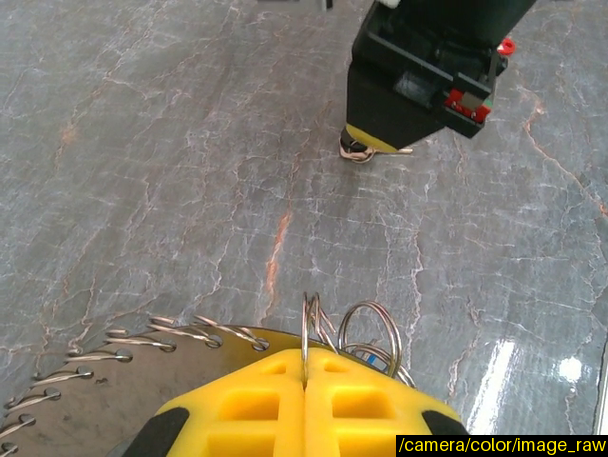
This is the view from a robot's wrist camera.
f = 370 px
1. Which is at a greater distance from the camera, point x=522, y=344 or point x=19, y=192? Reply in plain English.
Point x=19, y=192 is the more distant one.
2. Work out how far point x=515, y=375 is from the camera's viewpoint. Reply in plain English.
Roughly 192 mm from the viewpoint.
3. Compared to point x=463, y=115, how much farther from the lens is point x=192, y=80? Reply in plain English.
About 133 mm further away.
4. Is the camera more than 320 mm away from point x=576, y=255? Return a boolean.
false
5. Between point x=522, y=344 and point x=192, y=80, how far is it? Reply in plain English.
Somewhere around 292 mm.
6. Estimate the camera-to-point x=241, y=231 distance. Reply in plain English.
228 mm.
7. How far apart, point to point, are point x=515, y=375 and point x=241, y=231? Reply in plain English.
My estimate is 169 mm.
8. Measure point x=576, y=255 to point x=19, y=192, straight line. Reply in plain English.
About 354 mm.
